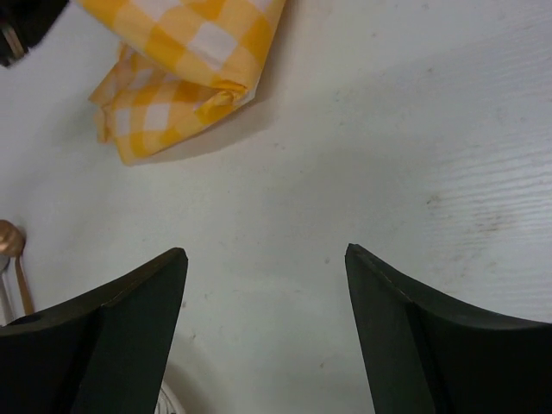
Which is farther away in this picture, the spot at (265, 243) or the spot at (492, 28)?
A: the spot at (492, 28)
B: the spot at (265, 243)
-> B
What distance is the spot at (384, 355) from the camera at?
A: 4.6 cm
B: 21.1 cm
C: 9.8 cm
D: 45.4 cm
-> C
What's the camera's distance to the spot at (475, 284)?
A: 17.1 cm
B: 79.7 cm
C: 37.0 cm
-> A
